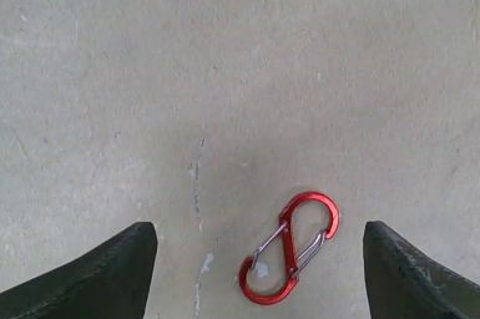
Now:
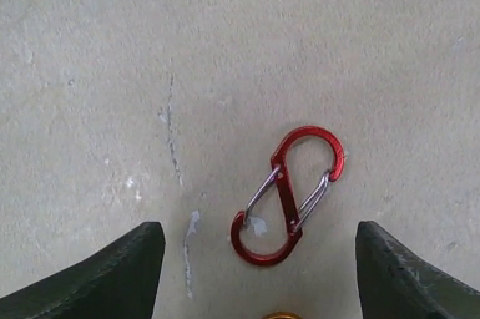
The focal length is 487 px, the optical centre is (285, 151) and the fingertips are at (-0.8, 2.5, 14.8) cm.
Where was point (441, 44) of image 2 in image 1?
[423, 135]
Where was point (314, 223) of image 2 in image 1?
[308, 272]
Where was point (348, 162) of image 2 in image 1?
[341, 223]
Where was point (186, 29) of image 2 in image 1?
[220, 101]
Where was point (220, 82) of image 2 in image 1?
[243, 148]
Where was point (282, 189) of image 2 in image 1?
[285, 241]
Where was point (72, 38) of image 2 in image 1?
[123, 97]
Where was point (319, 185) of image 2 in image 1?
[316, 240]
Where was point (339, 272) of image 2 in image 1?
[324, 314]
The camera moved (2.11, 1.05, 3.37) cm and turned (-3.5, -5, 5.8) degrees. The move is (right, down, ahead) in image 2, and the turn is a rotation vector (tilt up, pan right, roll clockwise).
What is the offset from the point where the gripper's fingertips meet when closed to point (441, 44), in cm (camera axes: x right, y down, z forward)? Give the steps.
In image 1: (423, 135)
Lens distortion: small
Corrected for the turn = (423, 135) rotated by (3.5, 5, -5.8) degrees = (467, 88)
Disparity in y = 88 − 44 = 44 px
Pixels from centre = 88 − 151 = -63 px
Depth = (focal length × move down − pixels from centre × move ahead) / disparity = (487 × 1.05 − (-63) × 3.37) / 44 = (511.35 − (-212.31)) / 44 = 723.66 / 44 = 16.4 cm
Right of the camera = (x − centre x) × depth / focal length = (441 − 285) × 16.4 / 487 = 5.3 cm
Down from the camera = (y − centre y) × depth / focal length = (44 − 151) × 16.4 / 487 = -3.6 cm
Offset = (right, down, depth) − fingertips = (5.3, -3.6, 16.4) − (-0.8, 2.5, 14.8) = (6.1, -6.1, 1.6) cm
Between the fingers? no
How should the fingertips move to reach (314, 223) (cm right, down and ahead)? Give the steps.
In image 1: (308, 272)
Lens distortion: small
Corrected for the turn = (308, 272) rotated by (3.5, 5, -5.8) degrees = (361, 237)
Disparity in x = 361 − 314 = 47 px
Pixels from centre = 361 − 285 = 76 px
Depth = (focal length × move right − pixels from centre × move ahead) / disparity = (487 × 2.11 − 76 × 3.37) / 47 = (1027.57 − 256.12) / 47 = 771.45 / 47 = 16.4 cm
Right of the camera = (x − centre x) × depth / focal length = (314 − 285) × 16.4 / 487 = 1.0 cm
Down from the camera = (y − centre y) × depth / focal length = (223 − 151) × 16.4 / 487 = 2.4 cm
Offset = (right, down, depth) − fingertips = (1.0, 2.4, 16.4) − (-0.8, 2.5, 14.8) = (1.8, -0.1, 1.6) cm
Between the fingers? maybe
